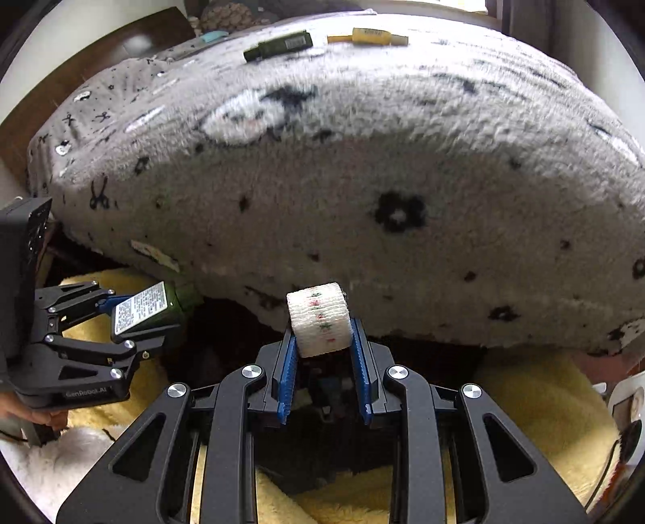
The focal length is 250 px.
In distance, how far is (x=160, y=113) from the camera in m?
0.237

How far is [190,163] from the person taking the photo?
0.537ft

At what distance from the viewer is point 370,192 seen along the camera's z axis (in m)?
0.132

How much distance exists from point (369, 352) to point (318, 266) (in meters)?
0.097

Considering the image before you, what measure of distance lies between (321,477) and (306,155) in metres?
0.521

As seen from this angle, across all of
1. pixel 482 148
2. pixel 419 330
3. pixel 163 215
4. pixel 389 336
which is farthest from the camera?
pixel 389 336

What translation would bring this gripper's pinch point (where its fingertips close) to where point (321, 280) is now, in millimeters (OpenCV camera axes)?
(-1, -24, 63)

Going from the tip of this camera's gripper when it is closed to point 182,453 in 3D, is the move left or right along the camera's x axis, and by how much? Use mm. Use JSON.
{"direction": "left", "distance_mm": 38}

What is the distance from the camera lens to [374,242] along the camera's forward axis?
147 mm

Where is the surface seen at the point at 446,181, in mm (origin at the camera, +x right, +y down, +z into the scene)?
(66, -45, 115)

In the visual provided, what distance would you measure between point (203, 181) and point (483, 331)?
0.266 meters

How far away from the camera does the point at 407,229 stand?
0.134m

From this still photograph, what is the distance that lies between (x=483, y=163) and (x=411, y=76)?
100 mm

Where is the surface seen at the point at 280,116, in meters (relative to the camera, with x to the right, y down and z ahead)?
(-0.027, -0.098, 0.142)

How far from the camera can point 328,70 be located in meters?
0.172

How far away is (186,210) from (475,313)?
24.7 centimetres

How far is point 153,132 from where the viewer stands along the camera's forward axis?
0.204 meters

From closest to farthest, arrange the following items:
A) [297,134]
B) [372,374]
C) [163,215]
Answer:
[372,374]
[297,134]
[163,215]

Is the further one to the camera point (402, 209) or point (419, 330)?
point (419, 330)

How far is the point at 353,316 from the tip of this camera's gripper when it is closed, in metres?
0.108

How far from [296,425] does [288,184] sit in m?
0.479

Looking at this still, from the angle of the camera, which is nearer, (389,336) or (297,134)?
(297,134)

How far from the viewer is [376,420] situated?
0.062 meters

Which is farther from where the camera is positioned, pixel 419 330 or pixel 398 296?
pixel 419 330

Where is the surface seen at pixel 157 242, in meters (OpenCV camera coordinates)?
(-0.180, -0.025, 0.229)

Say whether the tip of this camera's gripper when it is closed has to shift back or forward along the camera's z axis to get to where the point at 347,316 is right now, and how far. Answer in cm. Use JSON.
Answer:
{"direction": "back", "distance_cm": 2.1}

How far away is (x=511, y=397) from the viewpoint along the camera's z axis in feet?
0.649
